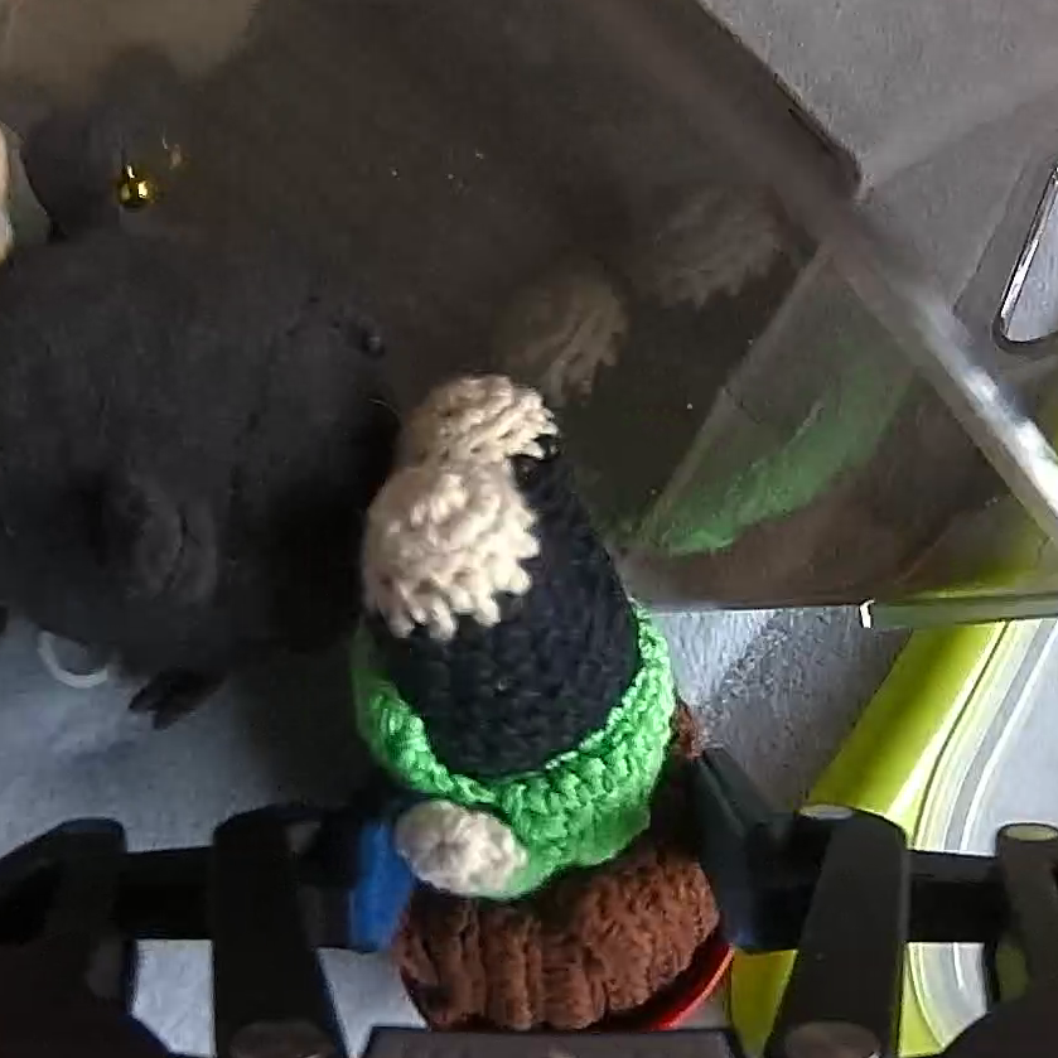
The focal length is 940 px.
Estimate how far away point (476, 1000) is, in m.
0.122
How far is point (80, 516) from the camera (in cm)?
10.8
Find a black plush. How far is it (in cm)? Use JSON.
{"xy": [155, 425], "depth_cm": 10.8}
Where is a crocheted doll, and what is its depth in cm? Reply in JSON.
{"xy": [512, 687], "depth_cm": 10.7}
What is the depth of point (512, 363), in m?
0.200
